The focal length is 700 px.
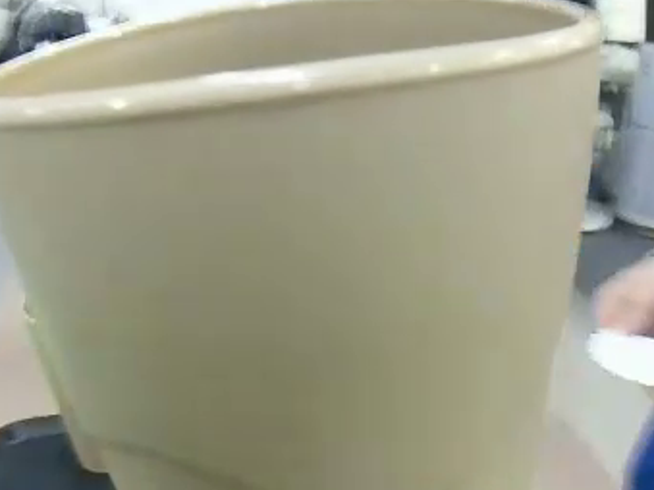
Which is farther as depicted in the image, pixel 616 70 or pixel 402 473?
pixel 616 70

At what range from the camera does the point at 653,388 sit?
1.519ft

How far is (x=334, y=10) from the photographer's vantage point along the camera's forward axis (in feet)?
0.386

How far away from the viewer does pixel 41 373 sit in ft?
2.280

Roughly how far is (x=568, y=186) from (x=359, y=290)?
0.082 feet

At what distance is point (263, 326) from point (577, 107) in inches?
1.43

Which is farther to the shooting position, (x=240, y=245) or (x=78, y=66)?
(x=78, y=66)

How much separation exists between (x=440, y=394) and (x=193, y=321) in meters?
0.026

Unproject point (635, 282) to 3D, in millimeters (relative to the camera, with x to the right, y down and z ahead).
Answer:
(271, 28, 576)

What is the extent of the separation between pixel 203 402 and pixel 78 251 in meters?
0.019

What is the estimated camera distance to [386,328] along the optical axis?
0.206 feet

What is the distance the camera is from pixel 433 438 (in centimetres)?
7.3

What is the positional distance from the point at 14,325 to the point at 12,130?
2.702 feet

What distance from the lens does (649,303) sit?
0.564 m

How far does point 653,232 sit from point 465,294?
3.321 m

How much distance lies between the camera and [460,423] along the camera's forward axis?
0.240ft

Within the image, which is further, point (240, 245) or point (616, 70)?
point (616, 70)

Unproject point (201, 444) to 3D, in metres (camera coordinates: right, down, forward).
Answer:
(-0.013, 0.021, 0.071)

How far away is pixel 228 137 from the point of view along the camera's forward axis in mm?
52

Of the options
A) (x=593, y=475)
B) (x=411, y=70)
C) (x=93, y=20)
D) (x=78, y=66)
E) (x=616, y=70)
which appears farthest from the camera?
(x=616, y=70)

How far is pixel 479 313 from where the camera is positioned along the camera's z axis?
66 millimetres

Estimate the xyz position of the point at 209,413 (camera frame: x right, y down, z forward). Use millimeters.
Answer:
(-12, 17, 68)

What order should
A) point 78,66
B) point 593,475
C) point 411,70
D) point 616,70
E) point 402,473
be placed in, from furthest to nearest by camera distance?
1. point 616,70
2. point 593,475
3. point 78,66
4. point 402,473
5. point 411,70
